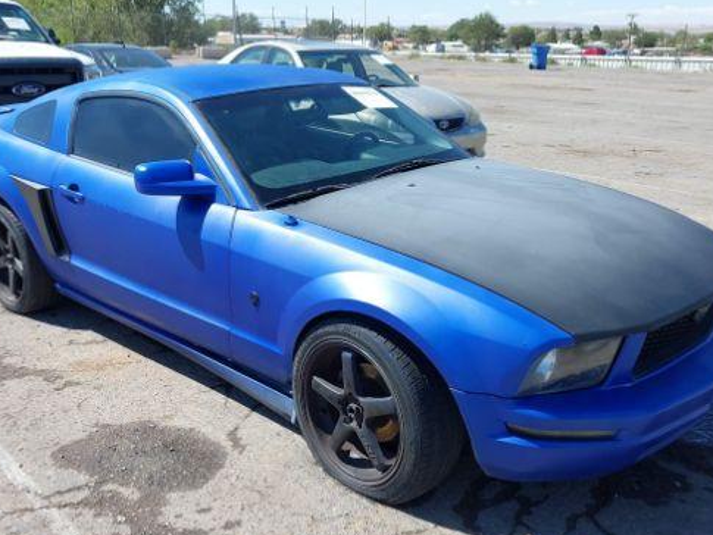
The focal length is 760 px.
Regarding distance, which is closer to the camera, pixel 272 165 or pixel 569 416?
pixel 569 416

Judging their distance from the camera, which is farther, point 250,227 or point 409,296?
point 250,227

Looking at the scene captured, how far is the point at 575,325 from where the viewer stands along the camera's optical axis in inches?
96.4

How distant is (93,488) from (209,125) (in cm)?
163

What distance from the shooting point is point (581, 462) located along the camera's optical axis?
8.31 feet

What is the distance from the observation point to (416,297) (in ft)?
8.53

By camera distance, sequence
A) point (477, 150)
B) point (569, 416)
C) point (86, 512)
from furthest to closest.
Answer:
point (477, 150)
point (86, 512)
point (569, 416)

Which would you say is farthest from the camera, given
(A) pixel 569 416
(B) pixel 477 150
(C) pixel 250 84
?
(B) pixel 477 150

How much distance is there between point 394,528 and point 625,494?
927 mm

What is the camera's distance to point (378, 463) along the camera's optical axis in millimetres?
2868

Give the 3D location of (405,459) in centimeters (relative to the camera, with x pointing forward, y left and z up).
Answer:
(271, -17, -68)

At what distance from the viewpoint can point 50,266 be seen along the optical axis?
445 cm

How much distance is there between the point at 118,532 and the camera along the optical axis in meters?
2.79

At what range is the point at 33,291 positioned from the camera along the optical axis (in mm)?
4622

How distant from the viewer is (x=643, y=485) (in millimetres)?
3022

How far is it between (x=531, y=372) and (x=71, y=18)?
2129 inches

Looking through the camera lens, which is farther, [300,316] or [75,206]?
[75,206]

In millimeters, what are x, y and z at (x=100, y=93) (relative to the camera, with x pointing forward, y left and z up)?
(4114, 1379, 939)

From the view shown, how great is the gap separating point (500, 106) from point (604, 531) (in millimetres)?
16955

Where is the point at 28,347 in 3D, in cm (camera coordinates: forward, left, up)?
(439, 189, -46)

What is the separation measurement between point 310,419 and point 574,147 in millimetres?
9669

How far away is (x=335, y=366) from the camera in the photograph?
2.95 m

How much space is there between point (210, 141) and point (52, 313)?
7.16ft
